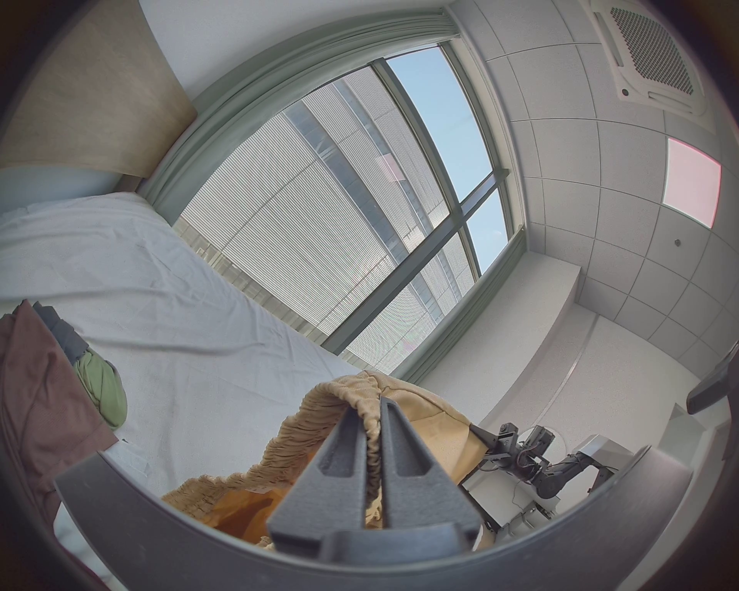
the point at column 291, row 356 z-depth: 0.90 m
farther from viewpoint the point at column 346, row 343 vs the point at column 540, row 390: the point at column 540, row 390
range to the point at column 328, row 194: 1.16 m
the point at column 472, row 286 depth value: 2.04 m
